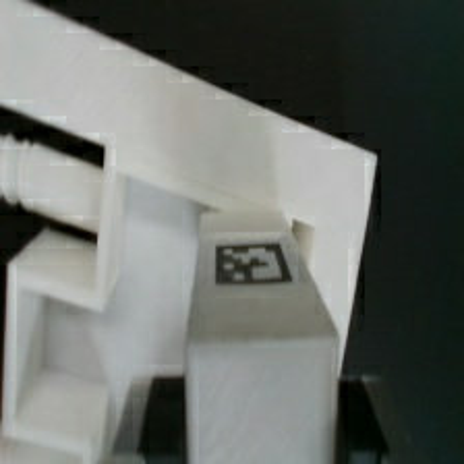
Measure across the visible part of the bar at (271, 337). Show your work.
Real span ≈ 2.9 cm
Opposite edges: (189, 337), (336, 337)
Apparent span = 336 − 189 = 147 px
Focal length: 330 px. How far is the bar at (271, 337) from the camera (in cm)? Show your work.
Distance = focal length × real span ÷ apparent span = 330 × 2.9 ÷ 147 = 6.5 cm
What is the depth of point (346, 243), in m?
0.13
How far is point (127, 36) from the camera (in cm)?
14.0
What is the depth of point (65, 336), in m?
0.15
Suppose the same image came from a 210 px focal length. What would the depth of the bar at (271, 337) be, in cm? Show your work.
Distance = focal length × real span ÷ apparent span = 210 × 2.9 ÷ 147 = 4.1 cm
